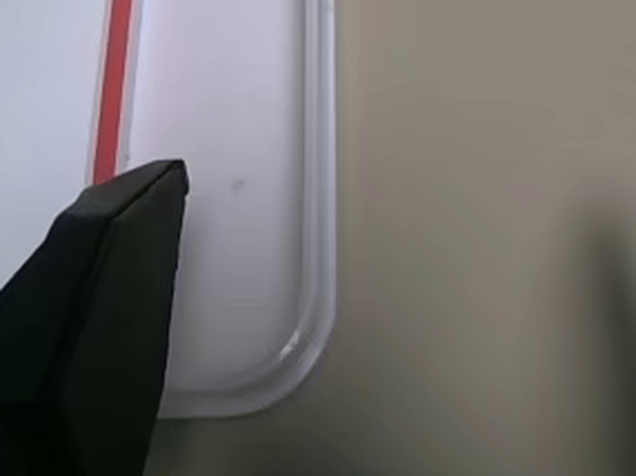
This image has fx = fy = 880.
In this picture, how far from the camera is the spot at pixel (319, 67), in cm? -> roughly 16.1 centimetres
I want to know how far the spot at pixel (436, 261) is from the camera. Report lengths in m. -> roughly 0.147 metres
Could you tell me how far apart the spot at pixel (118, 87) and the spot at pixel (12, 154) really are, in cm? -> roughly 2.3 centimetres
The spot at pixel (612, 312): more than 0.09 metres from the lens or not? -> yes
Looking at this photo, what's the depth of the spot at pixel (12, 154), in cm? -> roughly 16.3 centimetres
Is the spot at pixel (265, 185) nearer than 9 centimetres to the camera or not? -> no
